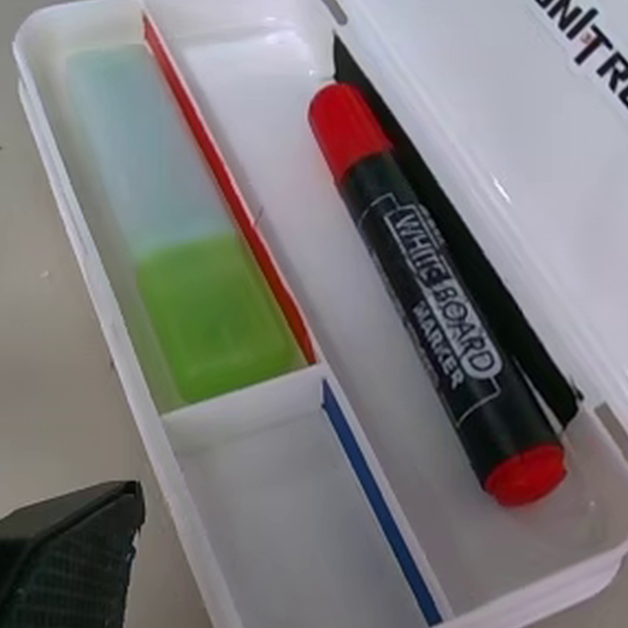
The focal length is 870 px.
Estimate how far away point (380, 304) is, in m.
0.194
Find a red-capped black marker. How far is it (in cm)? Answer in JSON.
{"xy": [506, 433], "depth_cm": 16.1}
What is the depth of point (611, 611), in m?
0.163
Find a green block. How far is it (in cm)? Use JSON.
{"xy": [218, 319], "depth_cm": 17.3}
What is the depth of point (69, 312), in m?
0.192
